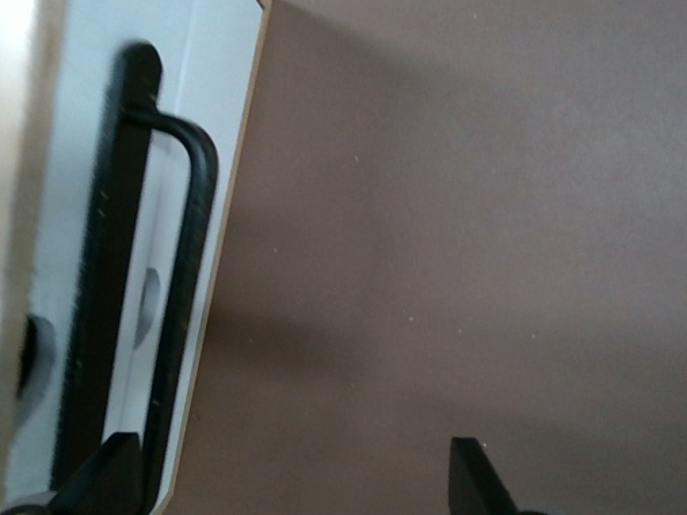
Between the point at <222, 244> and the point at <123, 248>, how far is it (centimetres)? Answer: Approx. 16.3cm.
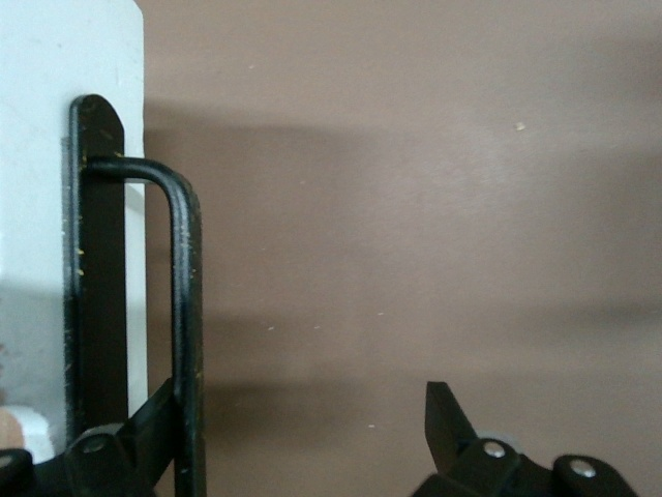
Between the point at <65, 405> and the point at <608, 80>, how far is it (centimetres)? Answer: Approx. 37.0cm.
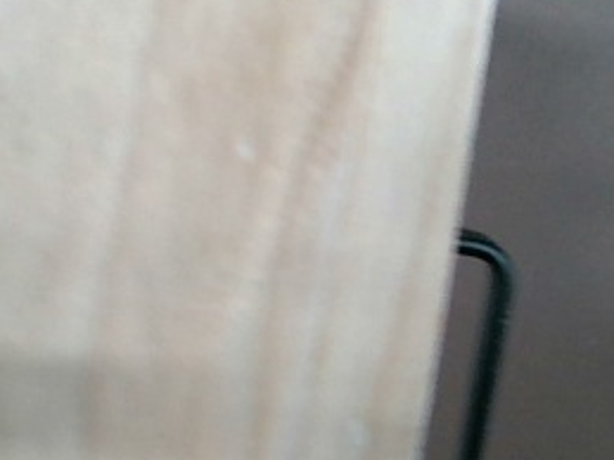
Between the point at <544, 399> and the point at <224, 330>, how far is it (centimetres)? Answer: Approx. 29.9cm.
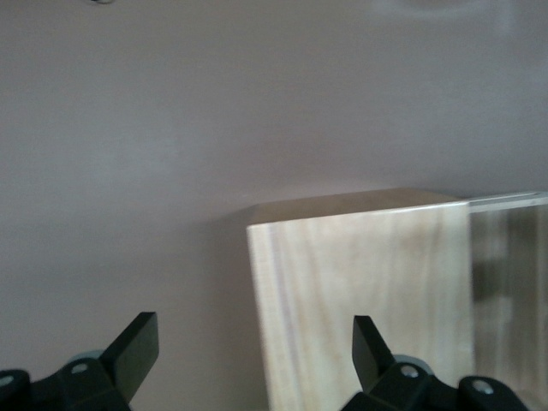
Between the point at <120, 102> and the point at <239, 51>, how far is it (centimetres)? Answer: Approx. 22.9cm.
